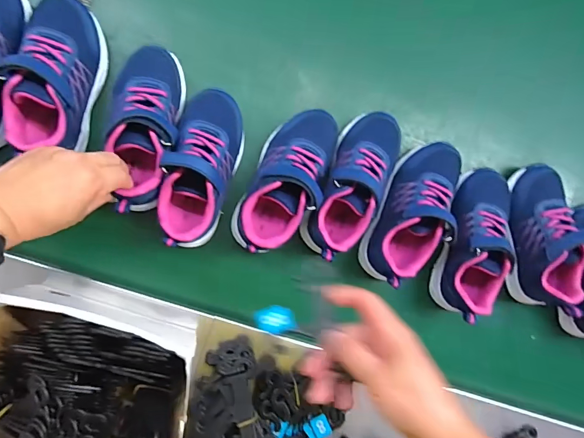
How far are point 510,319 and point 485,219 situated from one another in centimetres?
19.5

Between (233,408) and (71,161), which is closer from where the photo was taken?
(71,161)

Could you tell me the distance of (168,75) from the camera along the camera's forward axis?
393mm

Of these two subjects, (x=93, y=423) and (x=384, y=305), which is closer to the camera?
(x=384, y=305)

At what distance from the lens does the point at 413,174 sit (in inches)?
17.31

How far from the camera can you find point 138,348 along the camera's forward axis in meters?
0.311

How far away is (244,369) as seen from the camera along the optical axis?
393 millimetres

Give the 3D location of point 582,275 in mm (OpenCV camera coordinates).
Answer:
(339, 66, 468)

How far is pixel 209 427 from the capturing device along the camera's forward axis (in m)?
0.379

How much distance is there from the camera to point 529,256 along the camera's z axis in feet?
1.540

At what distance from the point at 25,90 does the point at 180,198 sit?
0.170 metres

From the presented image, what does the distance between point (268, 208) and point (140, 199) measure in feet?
0.447

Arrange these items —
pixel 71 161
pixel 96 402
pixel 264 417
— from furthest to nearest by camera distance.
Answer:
pixel 264 417
pixel 96 402
pixel 71 161

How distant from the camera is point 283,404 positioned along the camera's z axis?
0.410 meters

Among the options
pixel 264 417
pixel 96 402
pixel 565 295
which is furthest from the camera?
pixel 565 295

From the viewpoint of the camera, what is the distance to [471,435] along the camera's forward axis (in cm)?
26.9

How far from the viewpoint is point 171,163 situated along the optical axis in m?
0.361

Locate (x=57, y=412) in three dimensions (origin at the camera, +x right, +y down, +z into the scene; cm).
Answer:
(-19.8, 16.3, 31.3)

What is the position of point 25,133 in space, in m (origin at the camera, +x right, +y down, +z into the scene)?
(-0.269, -0.086, 0.377)

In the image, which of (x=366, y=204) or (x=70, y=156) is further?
(x=366, y=204)

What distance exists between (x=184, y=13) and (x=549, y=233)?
506 millimetres

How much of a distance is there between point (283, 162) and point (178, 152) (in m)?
0.107

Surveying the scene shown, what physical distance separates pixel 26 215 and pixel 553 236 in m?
0.526
